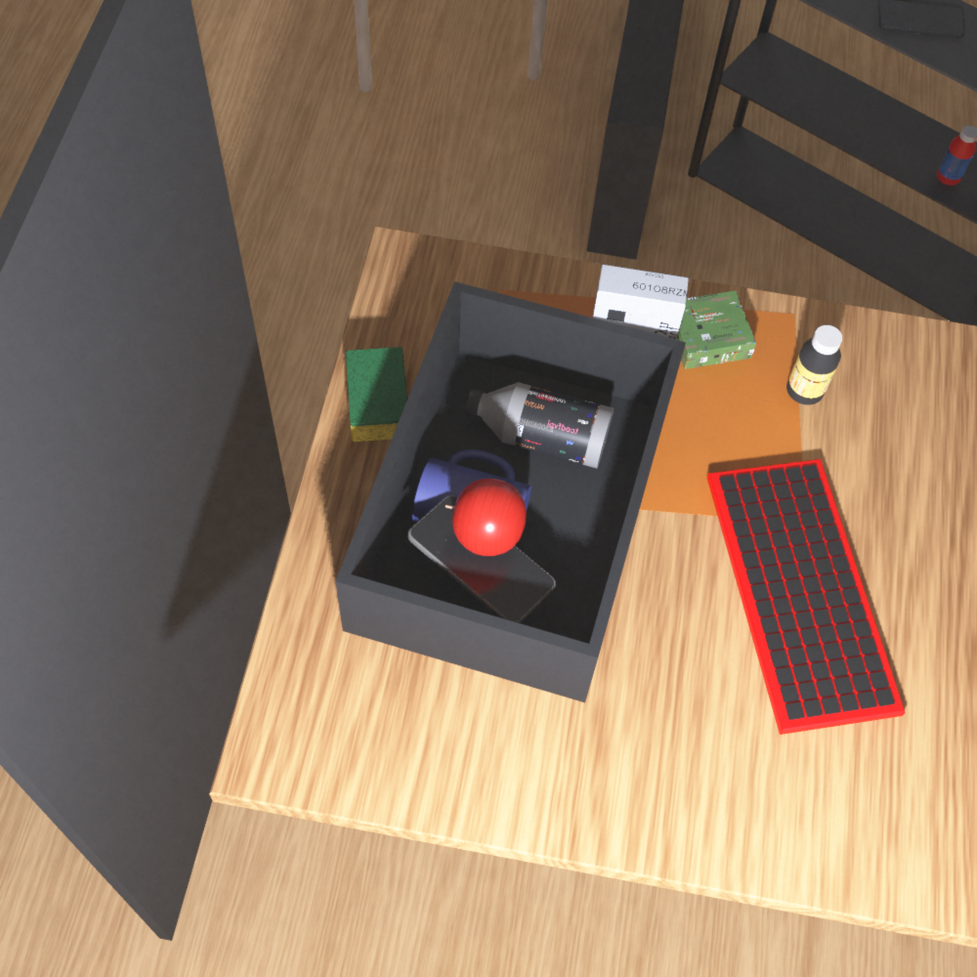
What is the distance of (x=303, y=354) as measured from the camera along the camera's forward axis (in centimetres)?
259.8

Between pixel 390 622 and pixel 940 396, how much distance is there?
2.321ft

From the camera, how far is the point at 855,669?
1354 millimetres

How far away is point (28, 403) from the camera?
116.2cm

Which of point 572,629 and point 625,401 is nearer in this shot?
point 572,629

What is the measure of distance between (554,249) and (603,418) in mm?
1388

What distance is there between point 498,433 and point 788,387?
0.35m

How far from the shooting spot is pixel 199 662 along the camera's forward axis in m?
1.92

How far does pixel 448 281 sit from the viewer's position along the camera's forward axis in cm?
160.0

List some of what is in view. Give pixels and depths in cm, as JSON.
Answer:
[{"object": "bottle", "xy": [815, 365], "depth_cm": 146.9}, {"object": "phone", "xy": [480, 573], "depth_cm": 132.3}]

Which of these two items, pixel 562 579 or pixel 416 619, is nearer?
pixel 416 619

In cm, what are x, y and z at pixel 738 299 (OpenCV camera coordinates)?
(29.4, -22.3, 156.4)

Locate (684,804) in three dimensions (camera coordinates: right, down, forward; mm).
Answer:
(192, 309, 1297)

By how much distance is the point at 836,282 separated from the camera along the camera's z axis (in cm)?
273.5

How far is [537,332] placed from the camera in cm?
146.5

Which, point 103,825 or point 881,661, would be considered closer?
point 881,661

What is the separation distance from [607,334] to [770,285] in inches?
54.84

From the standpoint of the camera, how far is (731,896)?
4.153 ft
